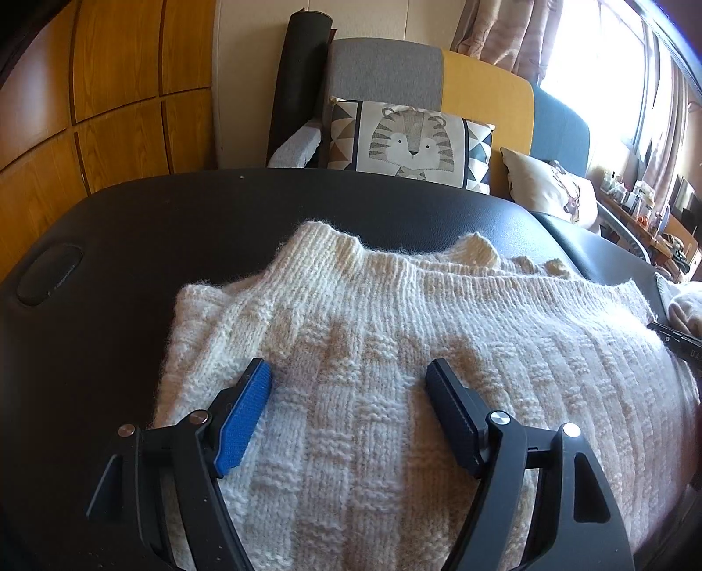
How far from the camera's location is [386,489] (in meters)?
0.072

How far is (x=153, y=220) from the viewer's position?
24.7 centimetres

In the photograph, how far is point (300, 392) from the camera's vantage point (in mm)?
102

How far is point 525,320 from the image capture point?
13.9cm

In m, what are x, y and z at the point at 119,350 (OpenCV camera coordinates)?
(-0.155, 0.039, 0.131)

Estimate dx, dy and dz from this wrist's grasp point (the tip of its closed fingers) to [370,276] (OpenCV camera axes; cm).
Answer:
(1.4, -4.5, 2.9)

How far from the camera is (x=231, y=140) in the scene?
0.988 meters

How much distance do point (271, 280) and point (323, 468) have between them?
0.099 metres

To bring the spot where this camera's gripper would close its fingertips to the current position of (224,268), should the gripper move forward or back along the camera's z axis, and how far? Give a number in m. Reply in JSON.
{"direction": "forward", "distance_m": 0.065}

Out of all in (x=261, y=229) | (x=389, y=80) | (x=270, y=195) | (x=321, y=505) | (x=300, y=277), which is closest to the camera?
(x=321, y=505)

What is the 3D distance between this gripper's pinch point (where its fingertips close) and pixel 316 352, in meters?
0.021

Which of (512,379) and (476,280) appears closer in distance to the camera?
(512,379)

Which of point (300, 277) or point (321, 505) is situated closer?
point (321, 505)

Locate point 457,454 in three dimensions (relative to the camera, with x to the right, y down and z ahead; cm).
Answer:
(3.5, 5.2, 7.0)

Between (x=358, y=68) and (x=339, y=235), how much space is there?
814 millimetres

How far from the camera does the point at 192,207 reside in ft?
0.880

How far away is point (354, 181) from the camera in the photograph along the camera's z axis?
1.113ft

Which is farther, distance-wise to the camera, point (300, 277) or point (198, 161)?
point (198, 161)

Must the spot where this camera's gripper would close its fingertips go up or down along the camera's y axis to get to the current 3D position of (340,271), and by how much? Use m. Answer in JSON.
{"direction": "up", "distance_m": 0.048}

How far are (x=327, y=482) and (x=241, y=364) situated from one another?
0.059 m

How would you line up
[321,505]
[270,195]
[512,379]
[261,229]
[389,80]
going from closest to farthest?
[321,505], [512,379], [261,229], [270,195], [389,80]

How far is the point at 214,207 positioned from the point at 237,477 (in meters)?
0.276

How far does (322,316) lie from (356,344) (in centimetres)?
2.3

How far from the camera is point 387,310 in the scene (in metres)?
0.140

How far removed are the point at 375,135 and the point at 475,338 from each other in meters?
0.691

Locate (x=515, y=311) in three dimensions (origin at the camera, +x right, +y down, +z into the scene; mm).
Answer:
(106, 11, 145)

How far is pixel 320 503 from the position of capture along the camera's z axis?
67 mm
